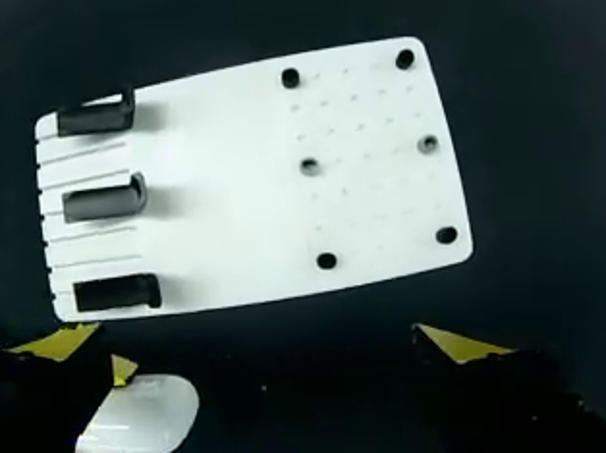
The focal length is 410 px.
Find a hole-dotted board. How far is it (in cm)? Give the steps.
Pixel: (234, 228)
Edge pixels: (225, 69), (268, 299)
Apparent size = √((268 − 225)² + (299 − 69)²) = 234 px
Actual size ≈ 15.7 cm
Depth = focal length × actual size ÷ apparent size = 410 × 15.7 ÷ 234 = 27.5 cm
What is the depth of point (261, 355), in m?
0.256
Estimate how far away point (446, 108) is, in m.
0.263
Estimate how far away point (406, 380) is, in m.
0.243
